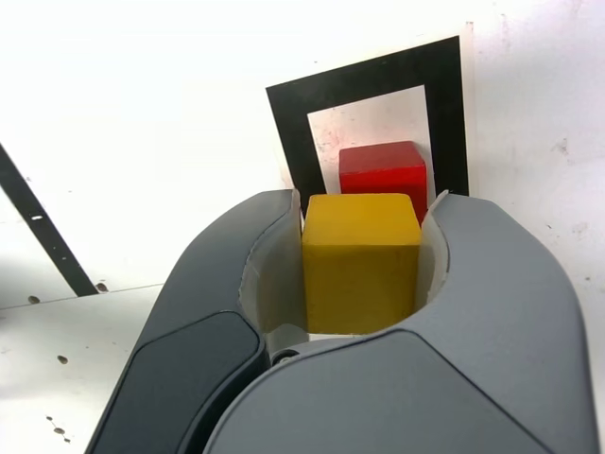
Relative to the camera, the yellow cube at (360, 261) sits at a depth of 11.8 centimetres.
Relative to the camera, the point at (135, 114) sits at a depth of 20.8 centimetres.
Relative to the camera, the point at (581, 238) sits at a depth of 21.5 centimetres.
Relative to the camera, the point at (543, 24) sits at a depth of 16.7 centimetres.
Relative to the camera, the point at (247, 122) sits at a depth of 20.3 centimetres.
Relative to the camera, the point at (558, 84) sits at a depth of 17.8 centimetres.
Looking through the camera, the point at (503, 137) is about 19.3 centimetres away.
